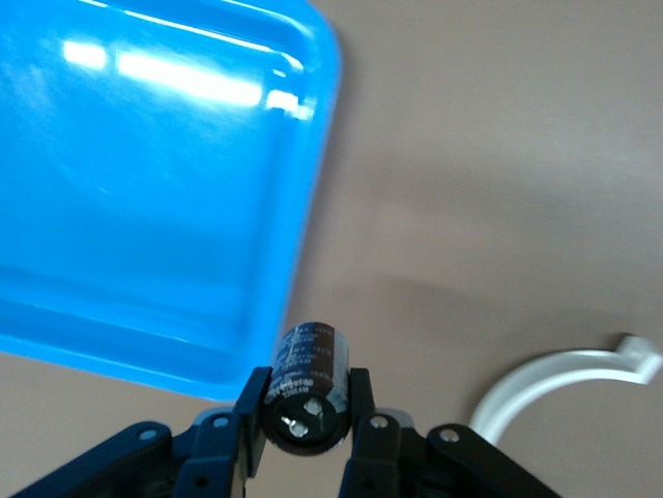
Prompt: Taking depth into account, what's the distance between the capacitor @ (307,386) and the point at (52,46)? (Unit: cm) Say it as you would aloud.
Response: Twenty-seven centimetres.

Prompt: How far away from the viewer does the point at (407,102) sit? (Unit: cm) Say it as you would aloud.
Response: Twenty-five centimetres.

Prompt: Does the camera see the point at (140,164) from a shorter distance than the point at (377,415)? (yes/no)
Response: No.

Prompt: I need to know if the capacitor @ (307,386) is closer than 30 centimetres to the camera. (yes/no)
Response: Yes.

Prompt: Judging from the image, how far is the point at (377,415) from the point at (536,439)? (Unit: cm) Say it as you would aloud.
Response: Twenty-eight centimetres.

